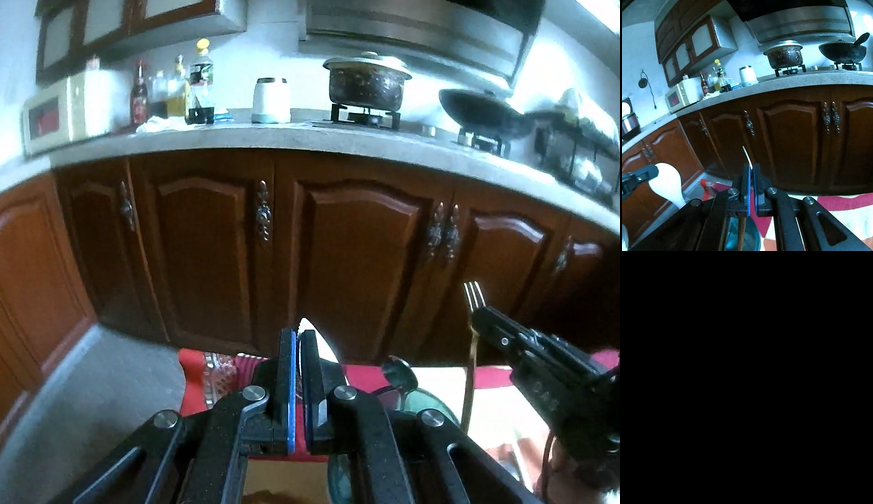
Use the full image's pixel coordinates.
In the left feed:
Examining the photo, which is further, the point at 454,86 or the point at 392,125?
the point at 454,86

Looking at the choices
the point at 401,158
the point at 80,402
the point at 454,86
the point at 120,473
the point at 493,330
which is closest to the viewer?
the point at 120,473

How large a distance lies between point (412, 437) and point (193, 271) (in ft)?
2.523

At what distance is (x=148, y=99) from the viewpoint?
0.783 metres

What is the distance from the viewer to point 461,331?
731mm

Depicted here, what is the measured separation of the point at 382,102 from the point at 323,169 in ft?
0.936

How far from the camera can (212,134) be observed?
0.542 m

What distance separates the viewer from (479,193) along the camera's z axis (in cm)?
54.4

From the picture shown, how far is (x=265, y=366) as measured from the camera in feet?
0.316

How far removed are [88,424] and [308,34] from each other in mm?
1597

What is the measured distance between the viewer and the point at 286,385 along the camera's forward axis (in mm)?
81

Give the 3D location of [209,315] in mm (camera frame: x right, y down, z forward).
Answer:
(-312, 196, 818)

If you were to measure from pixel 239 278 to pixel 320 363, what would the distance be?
66.9 cm

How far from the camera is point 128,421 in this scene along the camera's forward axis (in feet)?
2.152

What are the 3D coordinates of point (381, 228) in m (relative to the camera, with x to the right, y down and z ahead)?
(0.160, -0.055, 0.620)

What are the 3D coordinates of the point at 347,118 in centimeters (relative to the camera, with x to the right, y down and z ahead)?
(11.3, -39.8, 76.6)

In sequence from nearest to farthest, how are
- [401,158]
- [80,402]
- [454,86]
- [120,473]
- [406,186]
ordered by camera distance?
[120,473] → [401,158] → [406,186] → [80,402] → [454,86]

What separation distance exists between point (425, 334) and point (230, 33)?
4.257ft

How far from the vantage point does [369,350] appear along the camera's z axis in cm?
80.5

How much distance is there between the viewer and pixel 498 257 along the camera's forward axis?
0.607m

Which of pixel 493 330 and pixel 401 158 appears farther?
pixel 401 158

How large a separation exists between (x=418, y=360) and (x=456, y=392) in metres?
0.569

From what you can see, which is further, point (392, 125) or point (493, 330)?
point (392, 125)
